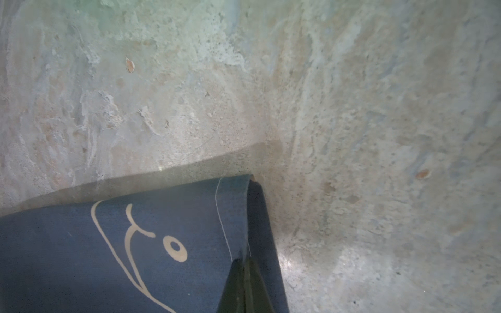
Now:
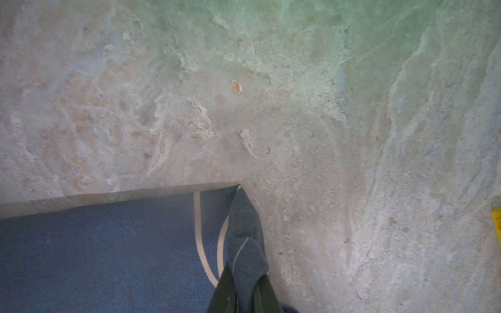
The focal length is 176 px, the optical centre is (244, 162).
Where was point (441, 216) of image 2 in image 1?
[424, 173]
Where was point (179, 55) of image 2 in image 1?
[85, 52]
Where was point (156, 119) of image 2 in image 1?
[84, 117]
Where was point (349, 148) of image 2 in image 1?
[253, 97]
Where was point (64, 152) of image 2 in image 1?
[45, 157]
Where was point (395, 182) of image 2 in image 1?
[328, 130]
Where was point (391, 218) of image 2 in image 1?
[327, 184]
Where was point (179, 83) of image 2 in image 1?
[91, 79]
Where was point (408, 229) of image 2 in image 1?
[357, 198]
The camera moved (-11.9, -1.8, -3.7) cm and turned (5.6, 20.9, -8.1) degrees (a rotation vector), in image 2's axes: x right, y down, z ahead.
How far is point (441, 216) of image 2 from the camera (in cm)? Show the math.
Same point in image 1: (424, 173)
Lens distortion: small
With the camera's turn undone = (424, 173) rotated by (-5.6, -20.9, 8.1) degrees = (323, 202)
Shift in x = 323 − 441 = -118 px
Pixels from centre = 323 − 244 = 79 px
Depth = (focal length × move right − pixels from centre × move ahead) / shift = (176 × (-11.9) − 79 × (-3.7)) / (-118) = (-2094.4 − (-292.3)) / (-118) = -1802.1 / (-118) = 15.3 cm
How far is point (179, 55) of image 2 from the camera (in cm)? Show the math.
Same point in image 1: (85, 52)
Lens distortion: small, but non-square pixels can throw off triangulation
Depth ≈ 14.2 cm
